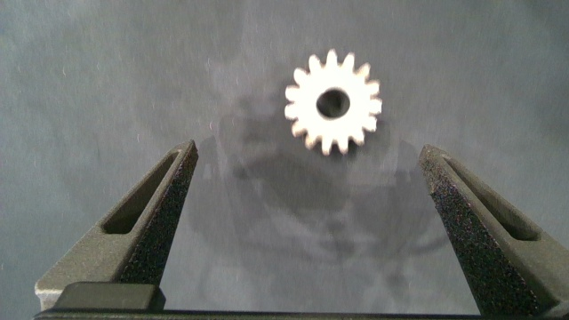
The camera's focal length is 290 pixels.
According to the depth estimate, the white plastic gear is 0.13 metres from the camera.
